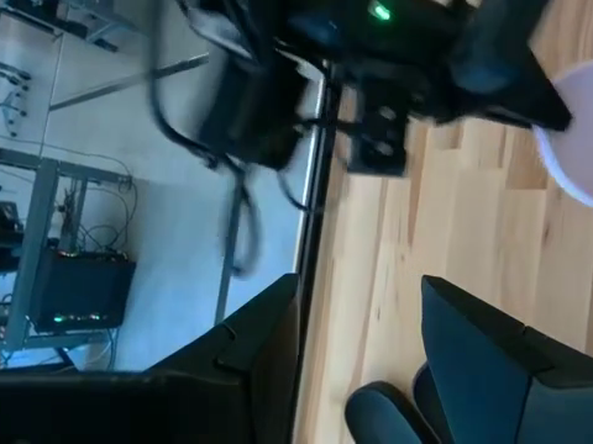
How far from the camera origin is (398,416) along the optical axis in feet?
1.327

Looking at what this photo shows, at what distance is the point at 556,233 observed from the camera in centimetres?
35.0

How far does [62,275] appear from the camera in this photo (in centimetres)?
267.7

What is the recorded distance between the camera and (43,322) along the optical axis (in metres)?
2.641

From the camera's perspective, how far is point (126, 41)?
11.268ft

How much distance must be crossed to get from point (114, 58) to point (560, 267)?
392.1 centimetres

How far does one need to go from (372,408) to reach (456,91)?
0.356 metres

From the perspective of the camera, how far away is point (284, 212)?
1888 mm

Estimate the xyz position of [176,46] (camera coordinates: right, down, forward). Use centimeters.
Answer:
(-86.4, -127.7, 297.9)

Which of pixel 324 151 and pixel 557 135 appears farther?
pixel 324 151

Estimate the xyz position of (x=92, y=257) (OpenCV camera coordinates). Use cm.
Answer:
(-137.0, 23.8, 281.0)

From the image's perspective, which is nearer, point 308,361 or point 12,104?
point 308,361

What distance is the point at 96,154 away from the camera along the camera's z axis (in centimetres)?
355.7

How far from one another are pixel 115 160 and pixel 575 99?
3518mm

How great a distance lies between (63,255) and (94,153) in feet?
3.969

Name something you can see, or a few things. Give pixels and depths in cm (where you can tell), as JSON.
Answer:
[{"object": "small green light", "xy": [379, 15]}, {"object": "wooden worktop", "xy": [475, 234], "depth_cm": 40.3}]

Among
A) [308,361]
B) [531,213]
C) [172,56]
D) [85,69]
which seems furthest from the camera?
[85,69]

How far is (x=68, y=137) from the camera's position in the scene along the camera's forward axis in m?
3.942
